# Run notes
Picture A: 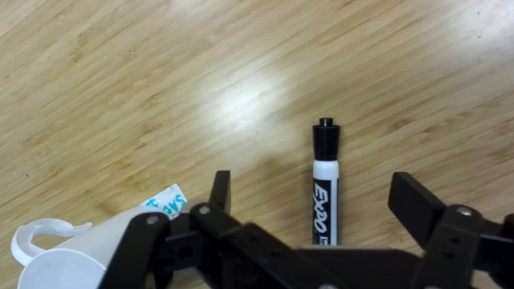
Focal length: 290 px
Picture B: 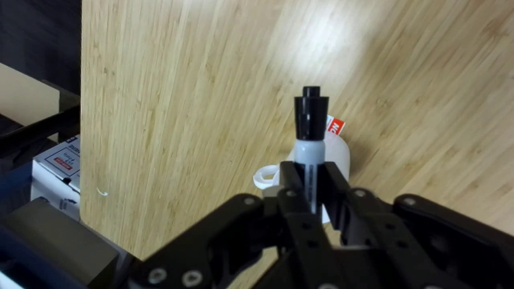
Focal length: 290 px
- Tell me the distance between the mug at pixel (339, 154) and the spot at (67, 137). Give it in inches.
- Estimated: 44.9 in.
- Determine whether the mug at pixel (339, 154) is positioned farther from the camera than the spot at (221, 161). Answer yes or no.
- no
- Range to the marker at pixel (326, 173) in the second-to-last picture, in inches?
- I'd estimate 7.5 in.
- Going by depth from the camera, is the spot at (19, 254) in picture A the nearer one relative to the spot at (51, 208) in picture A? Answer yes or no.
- yes
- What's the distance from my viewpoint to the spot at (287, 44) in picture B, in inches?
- Estimated at 12.0 in.
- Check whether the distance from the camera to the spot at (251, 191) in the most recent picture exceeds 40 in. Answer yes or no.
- no
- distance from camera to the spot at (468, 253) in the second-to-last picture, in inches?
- The depth is 3.4 in.
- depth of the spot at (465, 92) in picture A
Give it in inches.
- Approximately 7.3 in.
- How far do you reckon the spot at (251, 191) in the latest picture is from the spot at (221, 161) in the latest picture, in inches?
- roughly 2.3 in
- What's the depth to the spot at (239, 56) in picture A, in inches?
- That's 8.1 in.
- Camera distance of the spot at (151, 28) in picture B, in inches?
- Looks like 13.8 in.
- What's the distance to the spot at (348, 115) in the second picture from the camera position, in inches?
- Estimated at 12.5 in.
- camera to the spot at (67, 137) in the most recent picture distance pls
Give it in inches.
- Close to 43.7 in.
